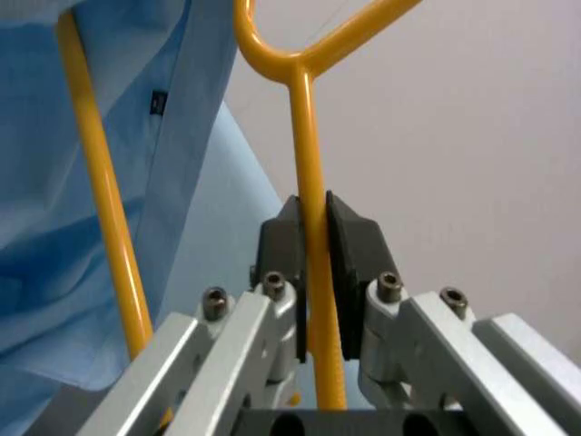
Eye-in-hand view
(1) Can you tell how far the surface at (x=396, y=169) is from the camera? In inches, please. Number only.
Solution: 25.7
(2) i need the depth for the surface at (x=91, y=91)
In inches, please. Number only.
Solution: 5.6
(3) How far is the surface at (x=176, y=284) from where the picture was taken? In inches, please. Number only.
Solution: 20.9
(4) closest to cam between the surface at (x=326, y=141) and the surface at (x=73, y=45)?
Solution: surface at (x=73, y=45)
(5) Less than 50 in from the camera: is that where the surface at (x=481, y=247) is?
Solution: Yes
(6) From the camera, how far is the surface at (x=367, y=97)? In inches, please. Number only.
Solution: 26.3
